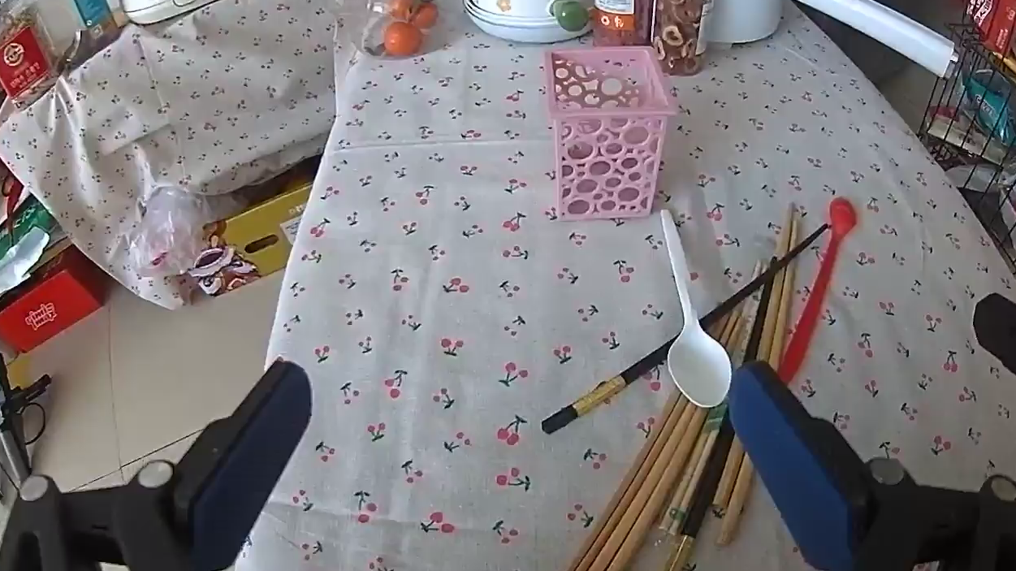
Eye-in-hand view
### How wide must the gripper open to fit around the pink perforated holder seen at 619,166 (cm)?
About 6.8 cm, judging by the image.

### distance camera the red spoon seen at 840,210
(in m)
I'd estimate 0.333 m.

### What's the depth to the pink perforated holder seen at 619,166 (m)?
I'd say 0.316 m.

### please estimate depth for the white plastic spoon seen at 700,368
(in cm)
It's about 26.3 cm away.

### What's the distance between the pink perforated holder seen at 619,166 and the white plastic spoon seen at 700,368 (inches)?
They're about 5.3 in apart.

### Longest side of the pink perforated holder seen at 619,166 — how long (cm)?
That's around 11.8 cm.

